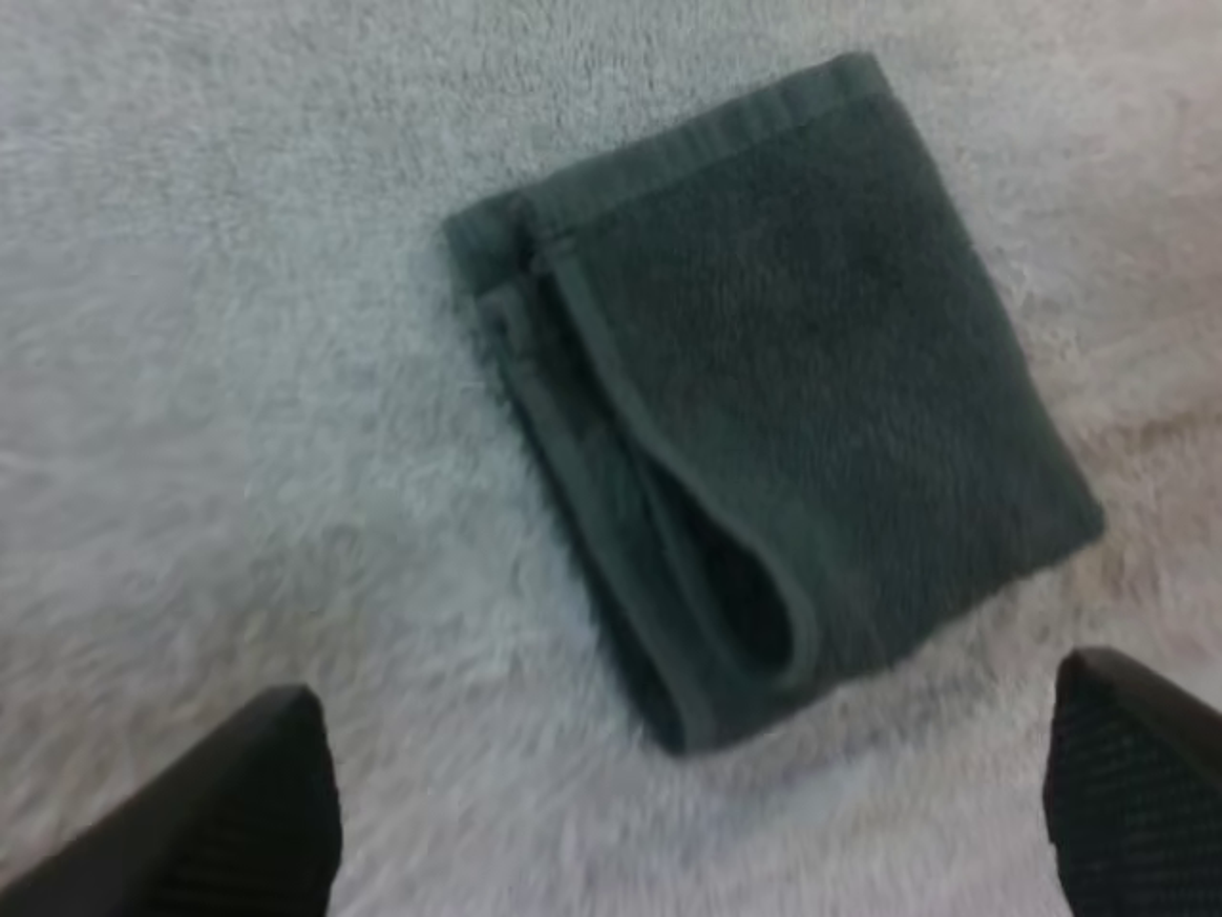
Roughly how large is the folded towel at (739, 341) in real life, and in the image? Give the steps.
True span ~ 14.8 cm
Opposite edges: (641, 140), (896, 662)
Apparent span = sqrt((896 - 641)**2 + (662 - 140)**2) = 581 px
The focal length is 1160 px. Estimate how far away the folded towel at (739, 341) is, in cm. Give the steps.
Distance from the camera = focal length * true span / apparent span = 1160 * 14.8 / 581 = 29.5 cm
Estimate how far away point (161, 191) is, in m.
0.244
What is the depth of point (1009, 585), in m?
0.325
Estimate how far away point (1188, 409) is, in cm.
38.6
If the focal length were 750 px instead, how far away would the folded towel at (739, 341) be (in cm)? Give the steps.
Distance from the camera = focal length * true span / apparent span = 750 * 14.8 / 581 = 19.1 cm
